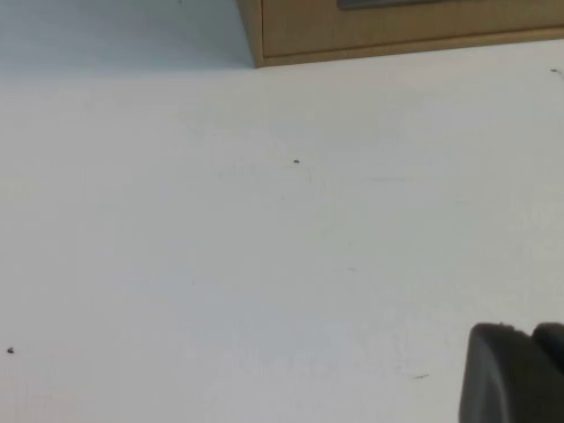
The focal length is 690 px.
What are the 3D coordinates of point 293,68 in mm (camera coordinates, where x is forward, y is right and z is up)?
(400, 6, 82)

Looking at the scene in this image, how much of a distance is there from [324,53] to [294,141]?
71mm

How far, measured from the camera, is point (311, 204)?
31.9cm

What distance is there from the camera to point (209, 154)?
0.34 metres

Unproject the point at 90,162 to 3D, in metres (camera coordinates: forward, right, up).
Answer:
(0.341, -0.094, 0.024)

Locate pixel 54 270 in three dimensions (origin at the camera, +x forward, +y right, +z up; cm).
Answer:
(28.7, -9.5, -2.5)

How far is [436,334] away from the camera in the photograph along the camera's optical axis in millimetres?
264

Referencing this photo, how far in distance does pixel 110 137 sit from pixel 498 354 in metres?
0.28

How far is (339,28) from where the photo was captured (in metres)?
0.39

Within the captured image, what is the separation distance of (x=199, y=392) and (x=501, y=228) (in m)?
0.15

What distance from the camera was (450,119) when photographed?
0.36m

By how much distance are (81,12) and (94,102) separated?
10.4 centimetres

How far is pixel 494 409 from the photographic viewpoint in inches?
3.83

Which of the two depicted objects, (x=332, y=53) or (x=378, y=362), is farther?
(x=332, y=53)

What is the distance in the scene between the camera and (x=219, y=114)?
37.0 centimetres

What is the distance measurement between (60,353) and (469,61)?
0.28 m

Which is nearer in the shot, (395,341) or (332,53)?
(395,341)

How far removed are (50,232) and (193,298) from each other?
3.07 inches

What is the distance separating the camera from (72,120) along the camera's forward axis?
0.37 meters

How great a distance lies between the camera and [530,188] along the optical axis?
1.060 feet
